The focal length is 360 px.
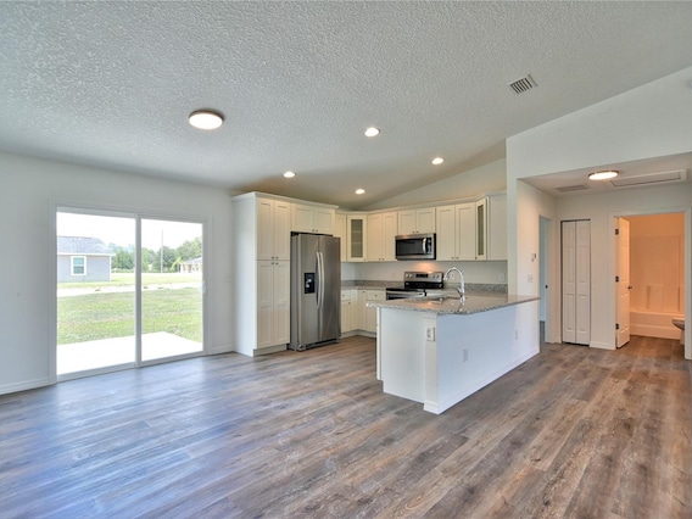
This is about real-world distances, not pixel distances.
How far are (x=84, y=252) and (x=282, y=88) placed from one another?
318 centimetres

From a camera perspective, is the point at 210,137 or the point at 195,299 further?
the point at 195,299

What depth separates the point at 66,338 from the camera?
4.16 m

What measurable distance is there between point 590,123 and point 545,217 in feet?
5.80

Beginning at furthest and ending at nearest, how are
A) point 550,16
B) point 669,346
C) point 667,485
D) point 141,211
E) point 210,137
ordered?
point 669,346 > point 141,211 > point 210,137 > point 550,16 > point 667,485

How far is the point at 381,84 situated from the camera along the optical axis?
3162mm

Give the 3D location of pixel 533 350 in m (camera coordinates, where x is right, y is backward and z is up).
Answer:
(2.65, -5.03, -1.28)

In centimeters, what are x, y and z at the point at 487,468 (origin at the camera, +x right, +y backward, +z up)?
(92, -230, -135)

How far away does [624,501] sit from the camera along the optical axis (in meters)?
1.97

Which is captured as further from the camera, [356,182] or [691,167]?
[356,182]

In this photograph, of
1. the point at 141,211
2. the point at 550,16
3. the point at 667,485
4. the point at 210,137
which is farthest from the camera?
the point at 141,211

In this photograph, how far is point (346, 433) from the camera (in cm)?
280

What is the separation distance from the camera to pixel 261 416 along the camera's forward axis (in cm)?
313

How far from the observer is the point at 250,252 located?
209 inches

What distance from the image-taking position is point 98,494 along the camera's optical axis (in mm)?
2075

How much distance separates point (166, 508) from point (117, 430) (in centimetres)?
126

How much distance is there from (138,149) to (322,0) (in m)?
2.68

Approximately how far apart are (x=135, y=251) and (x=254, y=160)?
77.7 inches

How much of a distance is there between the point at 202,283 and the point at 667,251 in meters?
8.12

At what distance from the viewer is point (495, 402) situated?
3384mm

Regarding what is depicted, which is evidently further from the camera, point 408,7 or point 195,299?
point 195,299

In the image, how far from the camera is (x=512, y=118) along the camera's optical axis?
4.16 metres

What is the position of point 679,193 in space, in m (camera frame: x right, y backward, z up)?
(4.66, -4.95, 0.93)
